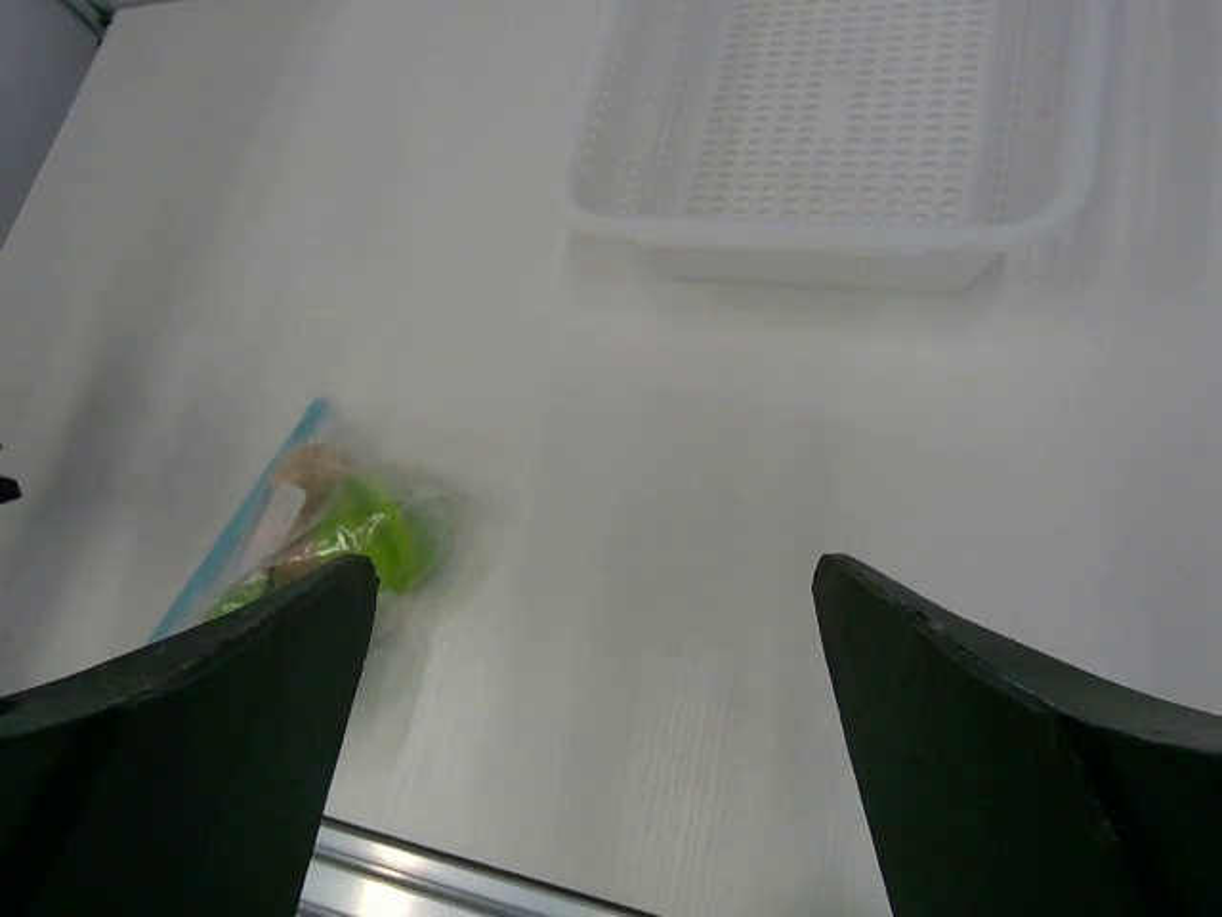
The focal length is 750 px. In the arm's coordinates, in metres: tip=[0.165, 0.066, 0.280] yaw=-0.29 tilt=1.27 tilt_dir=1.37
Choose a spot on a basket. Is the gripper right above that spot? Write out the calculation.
Basket: at (881, 144)
Going straight down, the gripper lands at: (746, 692)
Gap right in the image ≈ 0.111 m
Gap up in the image ≈ 0.331 m
Image right, in the arm's axes = (cos(yaw), sin(yaw)) = (cos(-0.29), sin(-0.29)) = (0.958, -0.286)
Image up, in the arm's axes = (-sin(yaw), cos(yaw)) = (0.286, 0.958)
Move = gap right × image right + gap up × image up = 0.111 × (0.958, -0.286) + 0.331 × (0.286, 0.958) = (0.201, 0.285) m
Target = tip + move = (0.165, 0.066) + (0.201, 0.285) = (0.366, 0.351) m
Length of the move = √(0.201² + 0.285²) = 0.349 m
Lined up (within 0.02 m)? 0.349 ≥ 0.02, so no
